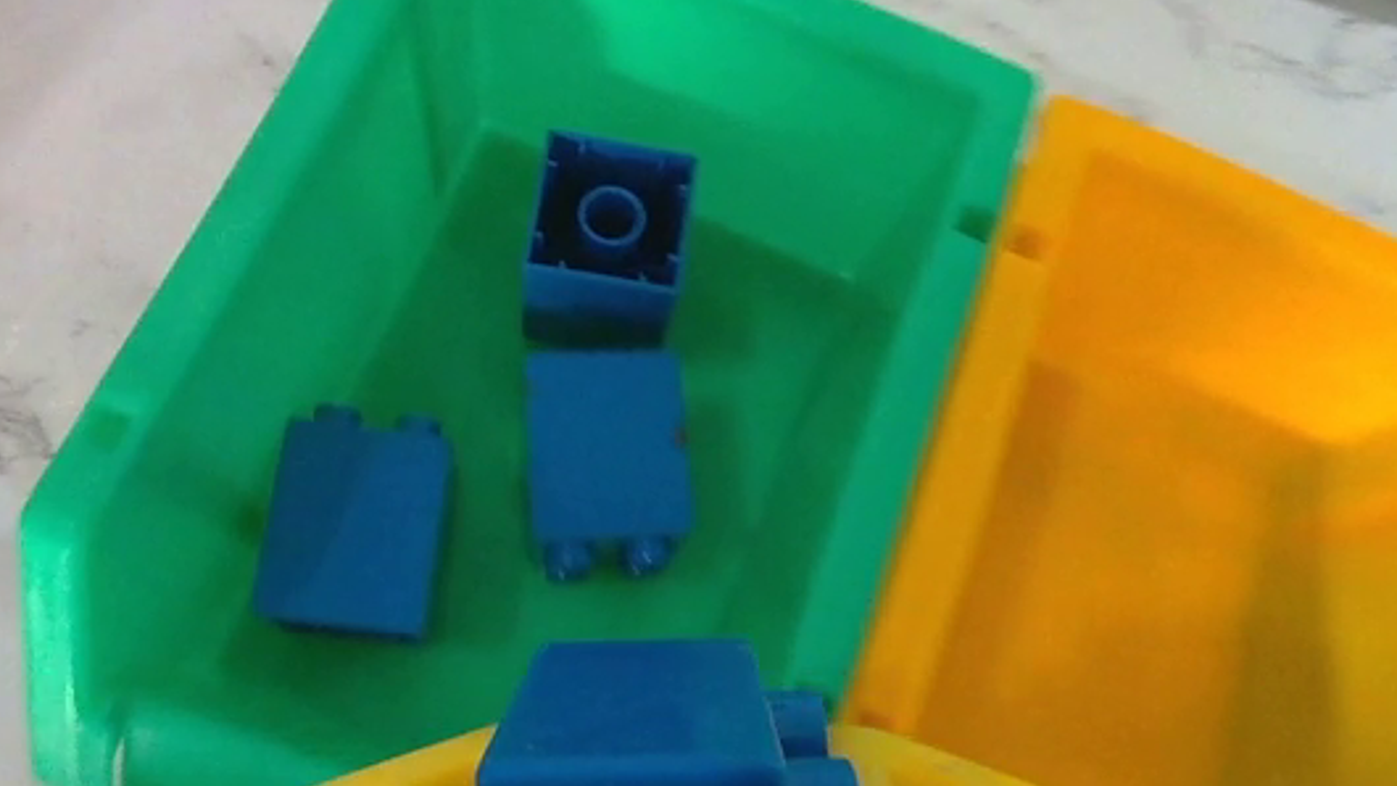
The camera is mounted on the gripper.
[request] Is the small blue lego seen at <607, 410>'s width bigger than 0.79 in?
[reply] yes
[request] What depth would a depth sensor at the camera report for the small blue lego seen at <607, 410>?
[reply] 8.1 in
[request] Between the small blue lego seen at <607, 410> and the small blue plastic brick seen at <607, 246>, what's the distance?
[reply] 1.3 in
